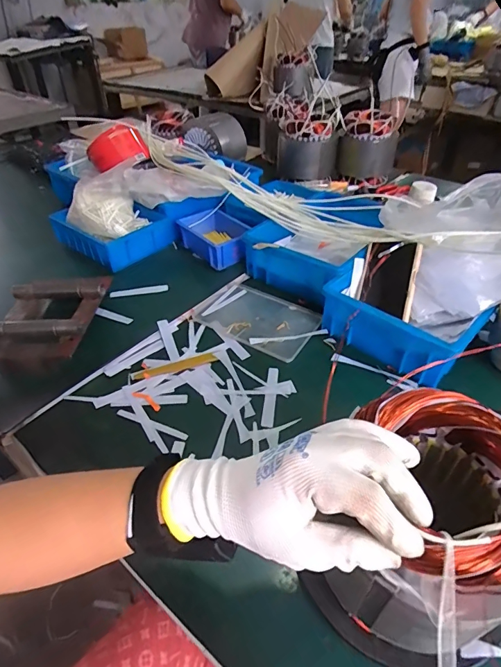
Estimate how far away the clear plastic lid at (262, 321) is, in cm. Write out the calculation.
Endpoints: (207, 299), (308, 342)
True span: about 17.6 cm
Apparent span = sqrt((308 - 207)^2 + (342 - 299)^2) = 110 px
Focal length: about 400 px
Distance = focal length * true span / apparent span = 400 * 17.6 / 110 = 64.0 cm
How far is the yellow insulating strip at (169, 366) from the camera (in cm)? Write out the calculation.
Endpoints: (131, 379), (215, 356)
True span: about 12.2 cm
Apparent span = sqrt((215 - 131)^2 + (379 - 356)^2) = 87 px
Distance = focal length * true span / apparent span = 400 * 12.2 / 87 = 56.1 cm
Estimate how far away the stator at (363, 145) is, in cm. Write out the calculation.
Endpoints: (368, 108), (368, 181)
True span: about 19.2 cm
Apparent span = 181 - 108 = 73 px
Distance = focal length * true span / apparent span = 400 * 19.2 / 73 = 105.2 cm
